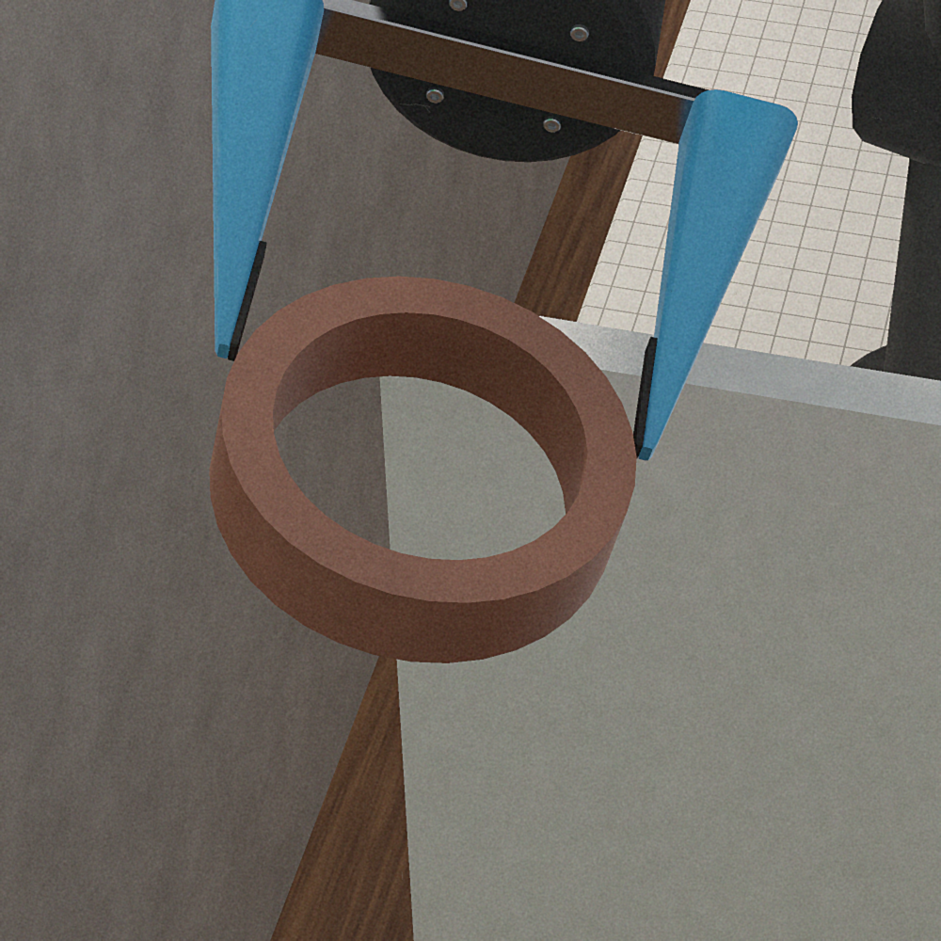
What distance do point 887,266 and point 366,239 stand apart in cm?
60.7

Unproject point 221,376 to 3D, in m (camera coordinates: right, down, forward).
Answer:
(-0.137, -0.052, 1.473)

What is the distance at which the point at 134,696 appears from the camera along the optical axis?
55.80 inches

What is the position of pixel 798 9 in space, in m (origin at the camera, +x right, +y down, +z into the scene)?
(0.163, -0.228, 1.323)

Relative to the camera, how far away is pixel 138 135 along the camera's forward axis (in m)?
1.276

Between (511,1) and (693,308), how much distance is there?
0.345 ft

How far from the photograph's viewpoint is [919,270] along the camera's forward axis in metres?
0.994

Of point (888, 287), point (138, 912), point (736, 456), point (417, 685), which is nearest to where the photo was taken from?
point (736, 456)

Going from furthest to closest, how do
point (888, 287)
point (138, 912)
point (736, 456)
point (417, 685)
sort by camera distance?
point (138, 912) → point (888, 287) → point (417, 685) → point (736, 456)

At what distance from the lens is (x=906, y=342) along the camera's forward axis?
1022mm

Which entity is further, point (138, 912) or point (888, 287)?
point (138, 912)

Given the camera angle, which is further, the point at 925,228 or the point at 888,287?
the point at 888,287

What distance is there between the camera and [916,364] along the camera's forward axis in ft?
3.360

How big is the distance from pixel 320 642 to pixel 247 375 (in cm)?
117.2

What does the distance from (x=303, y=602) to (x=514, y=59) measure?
19.1 cm

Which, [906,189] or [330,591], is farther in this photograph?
[906,189]

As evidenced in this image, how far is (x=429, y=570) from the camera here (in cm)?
60.7

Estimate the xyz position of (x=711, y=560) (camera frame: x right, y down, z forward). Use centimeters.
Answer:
(8.1, 3.0, 89.1)

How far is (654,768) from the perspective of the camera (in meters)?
0.976

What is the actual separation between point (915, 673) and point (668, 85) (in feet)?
0.858

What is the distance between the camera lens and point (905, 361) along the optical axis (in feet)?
3.372

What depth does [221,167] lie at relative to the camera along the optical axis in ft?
2.240
